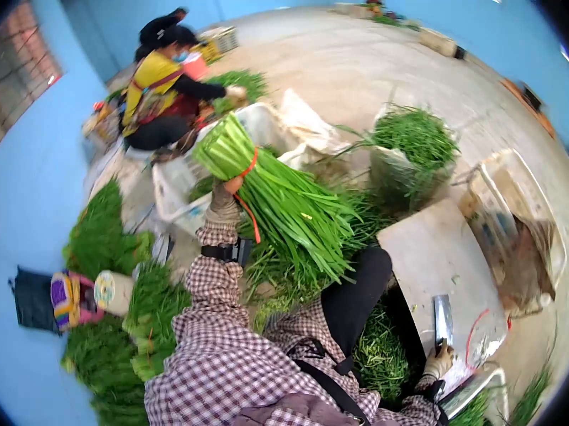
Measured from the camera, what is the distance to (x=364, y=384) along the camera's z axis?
0.490 metres

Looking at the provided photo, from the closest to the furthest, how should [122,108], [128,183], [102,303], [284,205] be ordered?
[284,205] → [102,303] → [122,108] → [128,183]

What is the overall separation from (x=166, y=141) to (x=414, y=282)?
1.236 metres

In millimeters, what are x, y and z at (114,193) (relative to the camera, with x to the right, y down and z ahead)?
(-1371, -165, 1359)

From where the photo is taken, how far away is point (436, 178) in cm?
86.3

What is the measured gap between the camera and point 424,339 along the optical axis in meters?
0.505

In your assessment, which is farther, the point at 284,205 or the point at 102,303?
the point at 102,303

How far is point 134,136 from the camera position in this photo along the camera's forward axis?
104.9 centimetres

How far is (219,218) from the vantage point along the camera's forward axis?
37.1 cm

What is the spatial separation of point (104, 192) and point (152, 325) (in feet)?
3.918

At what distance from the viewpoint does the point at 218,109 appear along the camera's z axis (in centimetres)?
121.2

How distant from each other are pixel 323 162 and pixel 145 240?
1.128 meters

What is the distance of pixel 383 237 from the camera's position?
688mm

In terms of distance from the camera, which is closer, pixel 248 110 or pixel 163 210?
pixel 163 210

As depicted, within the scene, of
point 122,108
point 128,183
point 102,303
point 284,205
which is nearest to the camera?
point 284,205

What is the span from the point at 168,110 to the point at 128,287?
1.013m

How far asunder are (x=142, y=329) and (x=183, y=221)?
24.74 inches

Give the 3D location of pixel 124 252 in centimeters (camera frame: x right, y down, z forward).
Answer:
(-95.1, 23.3, 102.9)

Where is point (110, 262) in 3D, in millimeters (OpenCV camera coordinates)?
(-1037, 298, 976)

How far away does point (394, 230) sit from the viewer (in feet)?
2.272

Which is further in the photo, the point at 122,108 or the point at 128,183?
the point at 128,183

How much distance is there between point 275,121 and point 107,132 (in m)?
2.107

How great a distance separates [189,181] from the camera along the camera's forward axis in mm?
1193
